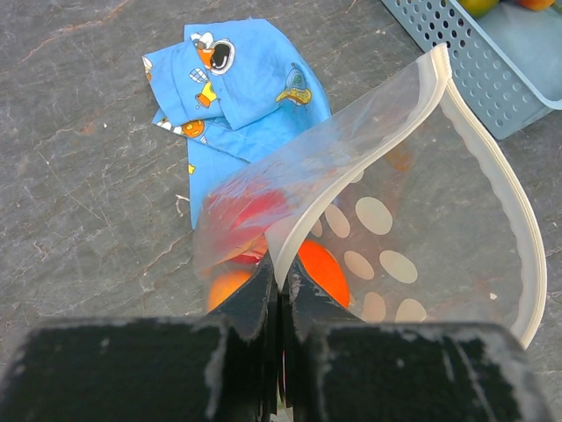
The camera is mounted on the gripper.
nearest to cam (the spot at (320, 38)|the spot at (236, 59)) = the spot at (236, 59)
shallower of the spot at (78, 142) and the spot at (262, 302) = the spot at (262, 302)
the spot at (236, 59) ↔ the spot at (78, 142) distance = 0.200 metres
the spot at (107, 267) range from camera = 0.342 metres
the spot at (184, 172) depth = 0.373 metres
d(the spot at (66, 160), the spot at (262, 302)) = 0.380 metres
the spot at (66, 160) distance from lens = 0.374 metres
